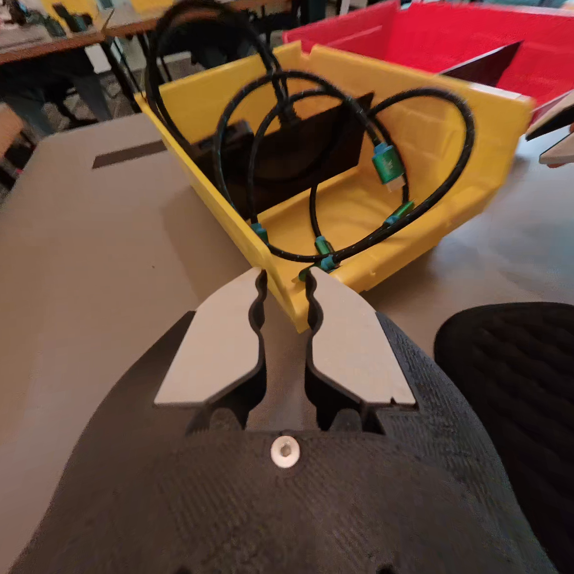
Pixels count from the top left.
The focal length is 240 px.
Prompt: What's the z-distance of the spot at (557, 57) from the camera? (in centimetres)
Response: 26.6

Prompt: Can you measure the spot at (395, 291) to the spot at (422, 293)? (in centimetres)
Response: 2.2

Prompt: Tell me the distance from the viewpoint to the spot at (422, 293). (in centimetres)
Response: 20.8

